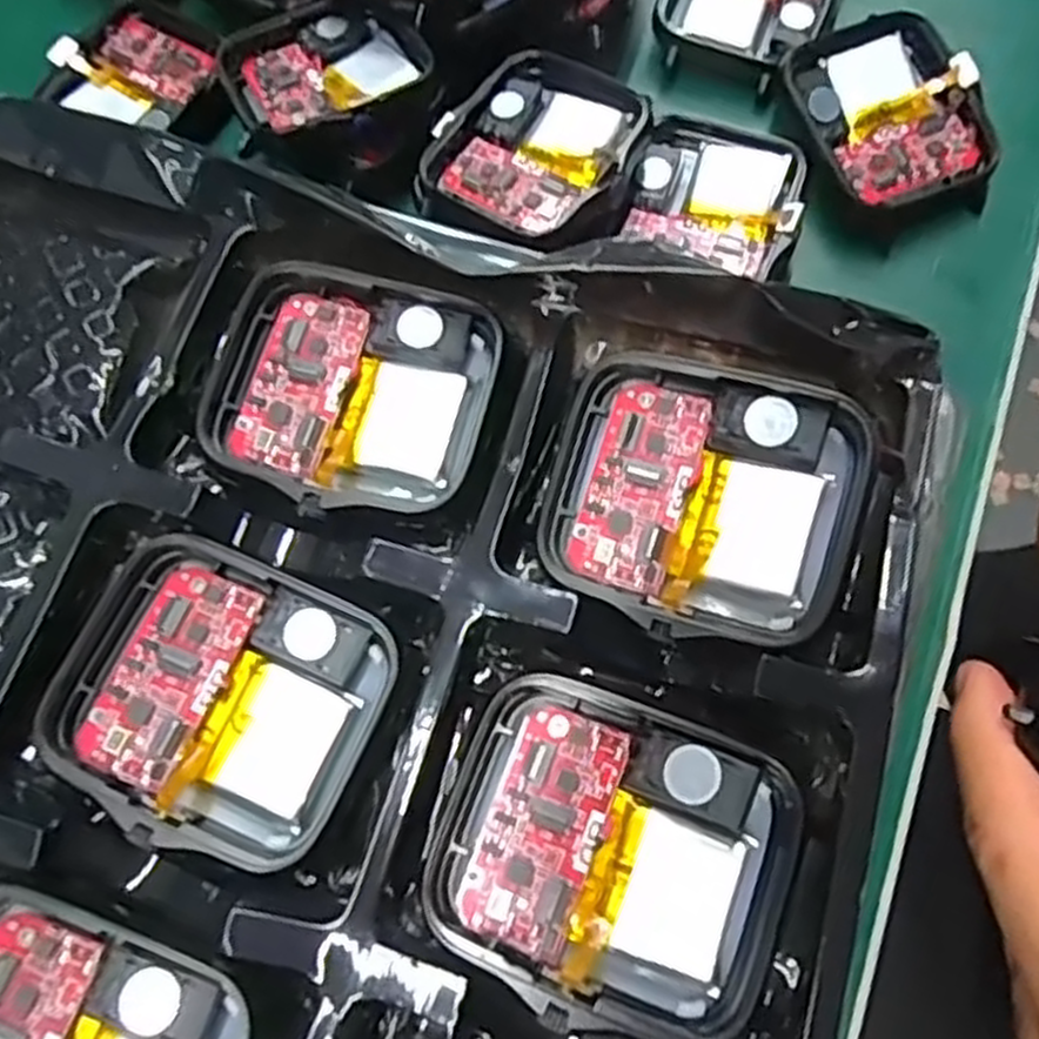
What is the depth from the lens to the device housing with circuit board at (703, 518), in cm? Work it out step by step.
Opposite edges: (552, 470), (854, 535)
Actual size parallel to the image plane ≈ 4.4 cm
Size in pixels = √((854 - 552)² + (535 - 470)²) = 309 px
Focal length ≈ 910 px
Distance from the camera = focal length × actual size / size in pixels = 910 × 4.4 / 309 = 13.0 cm
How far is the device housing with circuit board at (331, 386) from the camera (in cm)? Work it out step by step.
Opposite edges: (216, 350), (482, 423)
Actual size parallel to the image plane ≈ 4.3 cm
Size in pixels = √((482 - 216)² + (423 - 350)²) = 276 px
Distance from the camera = focal length × actual size / size in pixels = 910 × 4.3 / 276 = 14.2 cm
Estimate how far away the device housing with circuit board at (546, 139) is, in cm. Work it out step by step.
Opposite edges: (432, 131), (623, 198)
Actual size parallel to the image plane ≈ 4.2 cm
Size in pixels = √((623 - 432)² + (198 - 131)²) = 202 px
Distance from the camera = focal length × actual size / size in pixels = 910 × 4.2 / 202 = 18.9 cm
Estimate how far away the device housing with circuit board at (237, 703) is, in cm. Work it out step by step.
Opposite edges: (79, 633), (353, 772)
Actual size parallel to the image plane ≈ 4.2 cm
Size in pixels = √((353 - 79)² + (772 - 633)²) = 307 px
Distance from the camera = focal length × actual size / size in pixels = 910 × 4.2 / 307 = 12.4 cm
